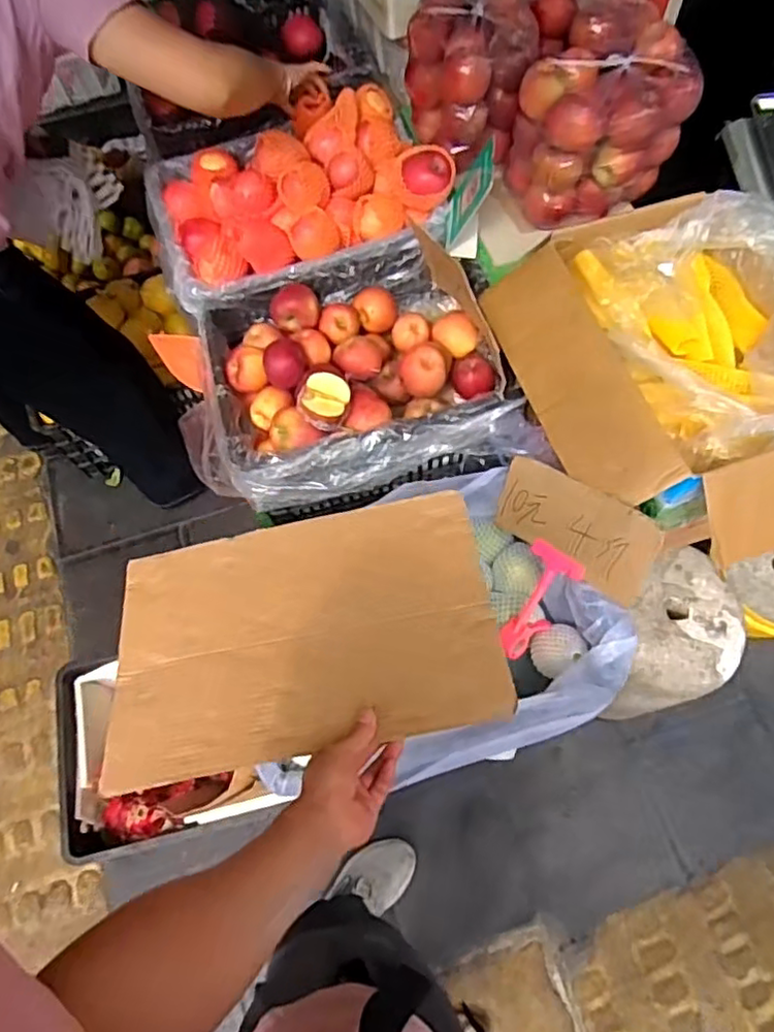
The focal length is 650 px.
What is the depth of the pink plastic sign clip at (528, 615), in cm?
93.7
